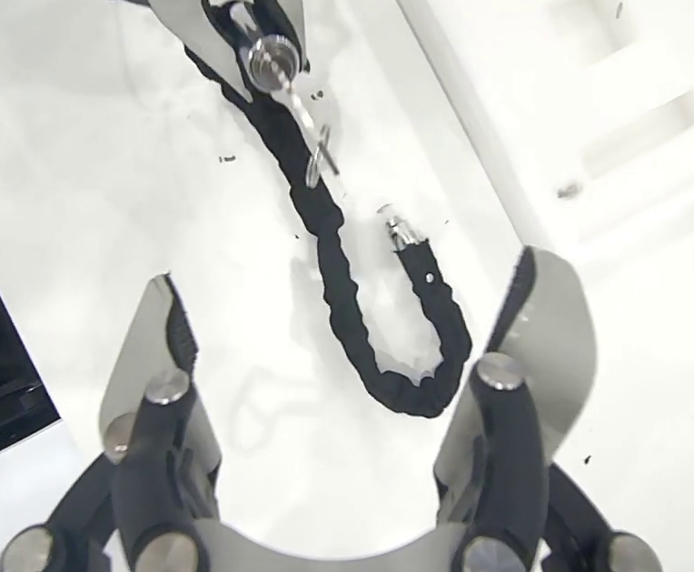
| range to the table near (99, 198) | 32.5 centimeters |
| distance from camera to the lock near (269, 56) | 15.0 centimeters |
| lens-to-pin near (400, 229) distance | 32.4 centimeters |
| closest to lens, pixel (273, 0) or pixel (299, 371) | pixel (273, 0) |
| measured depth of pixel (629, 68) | 28.6 centimeters |
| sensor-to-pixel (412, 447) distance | 34.2 centimeters |
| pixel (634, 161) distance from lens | 29.1 centimeters |
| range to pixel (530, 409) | 8.0 centimeters |
